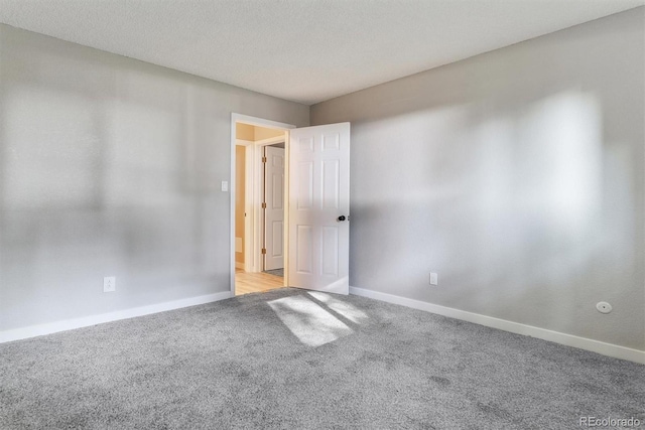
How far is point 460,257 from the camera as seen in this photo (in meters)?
3.22

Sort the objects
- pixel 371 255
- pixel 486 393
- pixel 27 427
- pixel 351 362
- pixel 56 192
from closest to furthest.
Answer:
pixel 27 427 → pixel 486 393 → pixel 351 362 → pixel 56 192 → pixel 371 255

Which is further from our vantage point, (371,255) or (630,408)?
(371,255)

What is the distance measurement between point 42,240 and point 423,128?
3578 mm

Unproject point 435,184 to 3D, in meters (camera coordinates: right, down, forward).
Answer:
(1.14, -0.30, 3.39)

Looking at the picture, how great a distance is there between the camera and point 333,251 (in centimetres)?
414

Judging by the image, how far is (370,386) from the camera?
1.95 m

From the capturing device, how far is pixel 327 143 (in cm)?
419

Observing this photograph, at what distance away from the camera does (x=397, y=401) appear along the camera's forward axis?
1.79m

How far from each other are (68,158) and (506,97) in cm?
378

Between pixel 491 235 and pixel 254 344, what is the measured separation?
7.31ft

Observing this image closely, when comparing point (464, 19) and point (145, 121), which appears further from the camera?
point (145, 121)

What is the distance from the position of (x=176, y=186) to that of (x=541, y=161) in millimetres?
3373

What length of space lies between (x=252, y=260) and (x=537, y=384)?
440 centimetres

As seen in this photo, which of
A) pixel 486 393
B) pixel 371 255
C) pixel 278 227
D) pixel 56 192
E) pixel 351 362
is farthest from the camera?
pixel 278 227

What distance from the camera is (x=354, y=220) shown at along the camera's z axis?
163 inches

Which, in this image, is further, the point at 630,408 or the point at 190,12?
the point at 190,12

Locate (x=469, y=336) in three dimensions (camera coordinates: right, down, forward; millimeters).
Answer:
(1191, 991, 2734)

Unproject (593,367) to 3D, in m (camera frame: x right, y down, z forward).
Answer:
(1.79, 1.01, 2.23)

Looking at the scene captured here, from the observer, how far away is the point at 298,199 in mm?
4422

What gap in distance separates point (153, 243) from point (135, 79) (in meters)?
1.58

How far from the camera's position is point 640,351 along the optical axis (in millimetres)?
2309

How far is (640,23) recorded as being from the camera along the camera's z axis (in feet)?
7.60
